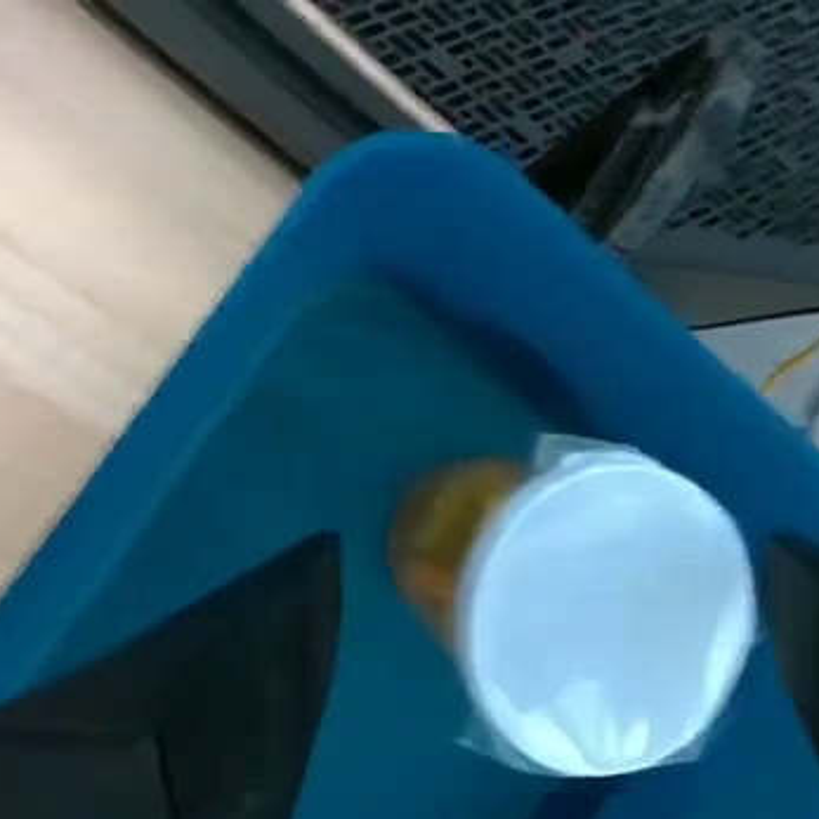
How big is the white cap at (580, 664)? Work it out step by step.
True size ~ 4.6 cm
Opposite edges: (527, 771), (676, 473)
Apparent size = sqrt((676 - 527)**2 + (771 - 473)**2) = 333 px
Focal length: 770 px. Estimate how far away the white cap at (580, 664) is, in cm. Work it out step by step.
Depth = focal length * true size / apparent size = 770 * 4.6 / 333 = 10.6 cm
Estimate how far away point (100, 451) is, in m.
0.144
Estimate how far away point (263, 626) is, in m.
0.076
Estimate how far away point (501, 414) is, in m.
0.166
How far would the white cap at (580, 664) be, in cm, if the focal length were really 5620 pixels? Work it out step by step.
Depth = focal length * true size / apparent size = 5620 * 4.6 / 333 = 77.6 cm
